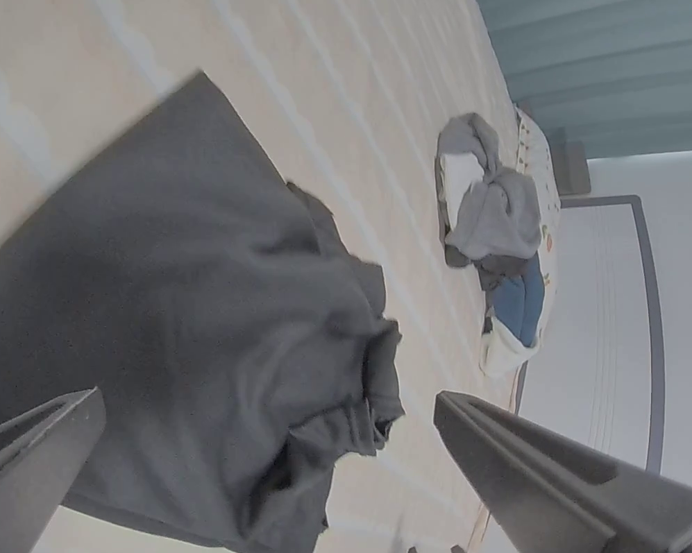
Which one is more in the foreground, the spot at pixel (491, 9) or the spot at pixel (554, 164)?
Answer:
the spot at pixel (491, 9)
Which one is deeper in the image, the spot at pixel (552, 3) or the spot at pixel (262, 98)?
Answer:
the spot at pixel (552, 3)
Distance from camera to the spot at pixel (285, 447) minus distance to the spot at pixel (212, 255): what is it (inches)?
Answer:
approx. 2.3 in
In this picture, how far from the camera is the spot at pixel (208, 87) (inches)?
Answer:
approx. 6.7 in
dist the spot at pixel (554, 164) to the spot at pixel (262, 98) (inches)?
Answer:
approx. 65.5 in
Say how far the spot at pixel (285, 447) is from the spot at pixel (491, 9). In inches, please.
Answer:
approx. 64.2 in
What is the direct line distance between the spot at pixel (208, 87) and the spot at pixel (212, 255) (inches)?
Answer:
approx. 3.8 in
